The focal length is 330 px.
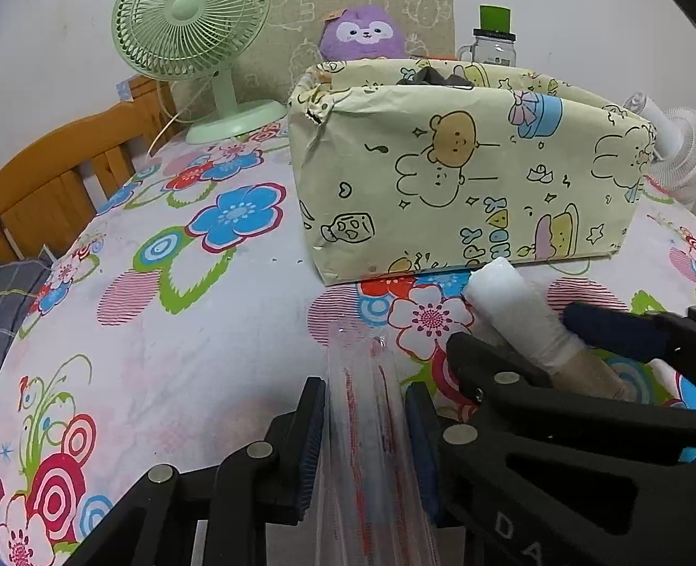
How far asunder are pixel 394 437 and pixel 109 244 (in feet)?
0.975

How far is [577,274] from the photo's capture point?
0.168m

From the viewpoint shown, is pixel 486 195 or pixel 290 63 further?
pixel 290 63

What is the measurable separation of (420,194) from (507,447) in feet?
0.352

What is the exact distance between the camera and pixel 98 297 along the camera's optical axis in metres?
0.197

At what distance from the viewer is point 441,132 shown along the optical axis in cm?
11.4

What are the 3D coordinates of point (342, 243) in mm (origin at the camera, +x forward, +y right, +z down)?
(153, -3, -18)

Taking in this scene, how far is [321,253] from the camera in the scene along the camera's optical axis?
0.523 feet

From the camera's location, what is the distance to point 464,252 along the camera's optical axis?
0.160 meters

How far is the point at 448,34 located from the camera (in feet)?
1.600

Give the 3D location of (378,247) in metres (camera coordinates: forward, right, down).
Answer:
(0.154, 0.014, -0.016)

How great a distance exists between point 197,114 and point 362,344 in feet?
2.039

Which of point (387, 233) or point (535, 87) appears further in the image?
point (535, 87)

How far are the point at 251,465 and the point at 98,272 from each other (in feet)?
0.811

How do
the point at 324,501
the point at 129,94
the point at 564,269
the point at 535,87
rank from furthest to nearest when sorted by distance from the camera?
1. the point at 129,94
2. the point at 535,87
3. the point at 564,269
4. the point at 324,501

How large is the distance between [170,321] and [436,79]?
0.226 m

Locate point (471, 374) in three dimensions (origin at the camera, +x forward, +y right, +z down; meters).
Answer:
(0.092, 0.037, 0.027)

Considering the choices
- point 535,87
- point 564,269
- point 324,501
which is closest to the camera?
point 324,501

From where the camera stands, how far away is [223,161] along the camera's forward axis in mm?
355

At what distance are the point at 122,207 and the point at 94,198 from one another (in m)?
0.485

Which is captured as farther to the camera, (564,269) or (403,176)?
(564,269)

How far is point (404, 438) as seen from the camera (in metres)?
0.098

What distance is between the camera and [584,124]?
110 mm
